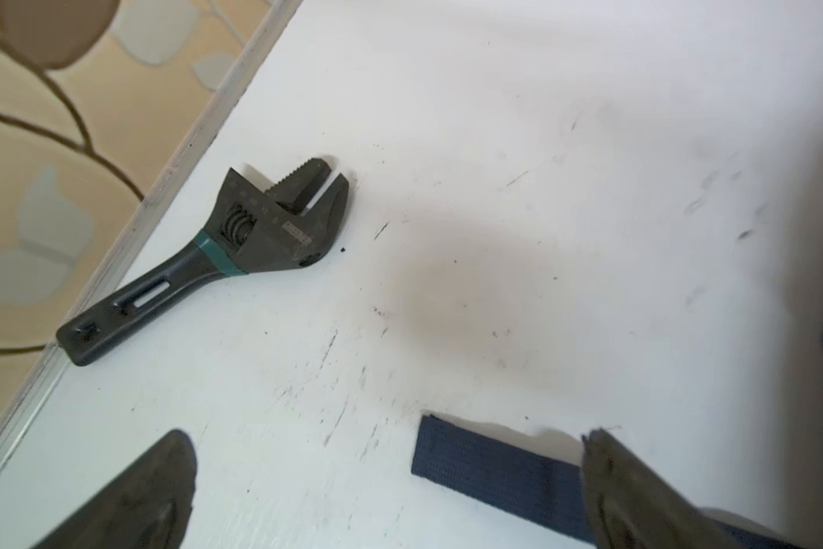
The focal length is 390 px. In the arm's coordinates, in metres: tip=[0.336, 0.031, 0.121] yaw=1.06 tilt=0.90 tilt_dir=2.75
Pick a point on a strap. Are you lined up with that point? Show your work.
Strap: at (491, 473)
Spot straight below the gripper: (417, 440)
Offset right in the image ≈ 0.033 m
Offset up in the image ≈ -0.012 m
Image right, in the arm's axes = (cos(yaw), sin(yaw)) = (cos(1.06), sin(1.06)) = (0.489, 0.872)
Image up, in the arm's axes = (-sin(yaw), cos(yaw)) = (-0.872, 0.489)
Move = offset right * image right + offset up * image up = 0.033 * (0.489, 0.872) + (-0.012) * (-0.872, 0.489) = (0.027, 0.023) m
New position = tip + move = (0.336, 0.031) + (0.027, 0.023) = (0.363, 0.054) m
Distance to move = sqrt(0.027^2 + 0.023^2) = 0.035 m
Lined up (within 0.02 m)? 0.035 >= 0.02, so no
